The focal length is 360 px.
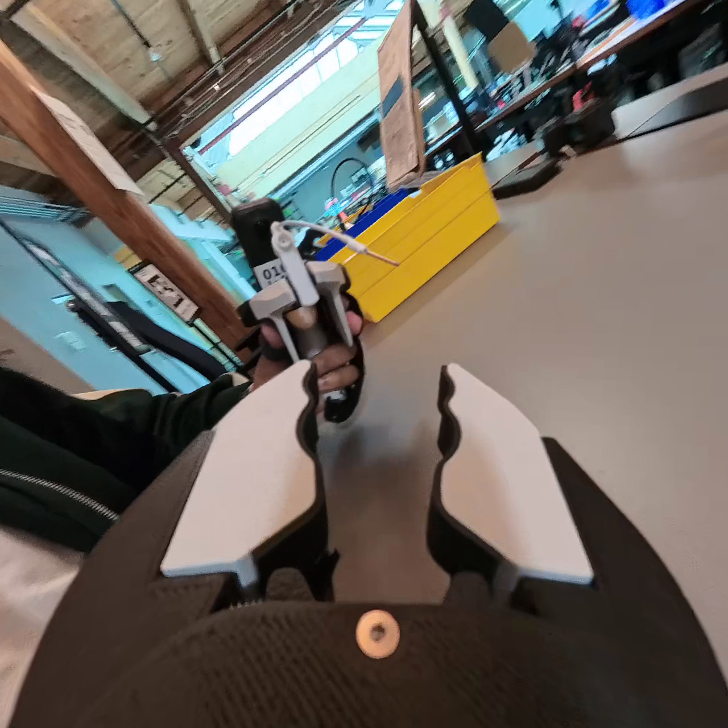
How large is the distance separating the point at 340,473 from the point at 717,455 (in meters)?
0.243

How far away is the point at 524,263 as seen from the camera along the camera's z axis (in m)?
0.408

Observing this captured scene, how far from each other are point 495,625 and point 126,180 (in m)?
2.291

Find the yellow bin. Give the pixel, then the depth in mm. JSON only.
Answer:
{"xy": [419, 240], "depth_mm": 548}

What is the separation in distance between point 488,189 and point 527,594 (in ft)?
1.994

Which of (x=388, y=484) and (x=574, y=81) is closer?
(x=388, y=484)

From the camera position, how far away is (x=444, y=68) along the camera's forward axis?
4.819 ft

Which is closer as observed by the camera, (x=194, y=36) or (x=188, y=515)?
(x=188, y=515)

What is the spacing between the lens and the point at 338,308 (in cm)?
24.6

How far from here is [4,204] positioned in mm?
4110

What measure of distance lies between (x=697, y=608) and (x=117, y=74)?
6.305 metres

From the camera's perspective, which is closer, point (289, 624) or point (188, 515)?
point (289, 624)

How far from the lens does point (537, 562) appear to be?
0.199 ft

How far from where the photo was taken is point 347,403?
1.026ft

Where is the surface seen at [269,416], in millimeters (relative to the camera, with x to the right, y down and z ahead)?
(-26, 15, 99)

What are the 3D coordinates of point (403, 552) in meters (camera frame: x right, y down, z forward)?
(0.024, 0.111, 0.203)

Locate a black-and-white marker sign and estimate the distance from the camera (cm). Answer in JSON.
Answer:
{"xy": [163, 289], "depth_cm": 166.1}

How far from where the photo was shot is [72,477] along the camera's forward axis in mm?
306

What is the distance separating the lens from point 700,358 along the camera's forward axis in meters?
0.182
